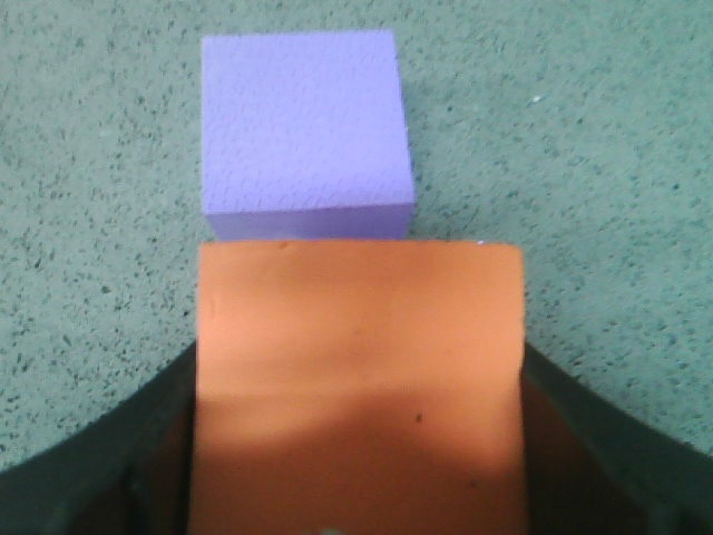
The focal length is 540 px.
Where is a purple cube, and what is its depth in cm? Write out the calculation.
Location: (305, 142)
Endpoints: (202, 135), (405, 134)
Span in pixels = √((405 − 202)² + (135 − 134)²) = 203 px
Physical span ≈ 6.0 cm
Depth = focal length × physical span ÷ span in pixels = 540 × 6.0 ÷ 203 = 16.0 cm
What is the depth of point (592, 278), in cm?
21.2
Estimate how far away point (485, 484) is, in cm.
9.3
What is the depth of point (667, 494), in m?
0.064
